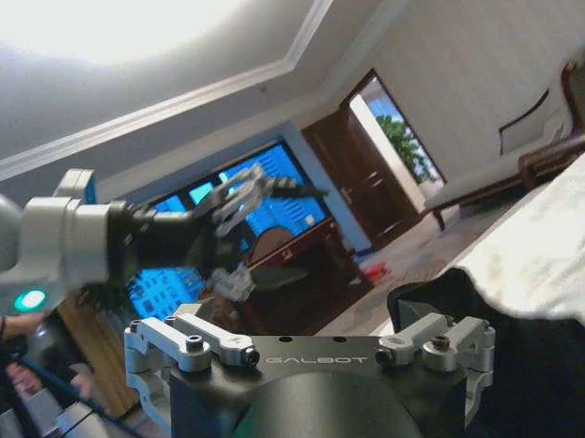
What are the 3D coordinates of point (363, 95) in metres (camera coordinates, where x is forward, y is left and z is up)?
(4.957, -0.959, 1.669)

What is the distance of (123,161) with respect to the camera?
3856 mm

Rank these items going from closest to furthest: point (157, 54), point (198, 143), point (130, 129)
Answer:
point (157, 54) → point (130, 129) → point (198, 143)

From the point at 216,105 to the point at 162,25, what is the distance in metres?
1.382

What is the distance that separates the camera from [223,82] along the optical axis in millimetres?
3789

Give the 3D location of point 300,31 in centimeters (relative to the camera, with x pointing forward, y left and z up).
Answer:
(375.3, -8.6, 192.5)

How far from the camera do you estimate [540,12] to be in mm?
2978

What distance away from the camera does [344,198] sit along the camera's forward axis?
5.016 meters

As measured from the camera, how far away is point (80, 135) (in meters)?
3.151

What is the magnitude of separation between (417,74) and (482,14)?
884 millimetres

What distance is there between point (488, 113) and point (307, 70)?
2099mm

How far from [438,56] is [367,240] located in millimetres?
2357

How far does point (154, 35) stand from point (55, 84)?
2.497 feet

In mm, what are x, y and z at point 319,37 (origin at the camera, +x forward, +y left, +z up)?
(3830, -284, 1903)

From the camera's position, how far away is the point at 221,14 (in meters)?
2.809

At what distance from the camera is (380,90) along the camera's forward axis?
468.0 cm

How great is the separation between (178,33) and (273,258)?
1.912m

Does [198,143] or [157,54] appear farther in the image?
[198,143]

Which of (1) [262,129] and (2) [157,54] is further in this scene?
(1) [262,129]

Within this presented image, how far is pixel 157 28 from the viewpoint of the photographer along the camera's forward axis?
2.550 meters

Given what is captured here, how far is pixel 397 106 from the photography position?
14.850ft

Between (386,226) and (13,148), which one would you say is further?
(386,226)

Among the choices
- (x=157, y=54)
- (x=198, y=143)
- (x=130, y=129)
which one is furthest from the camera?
(x=198, y=143)
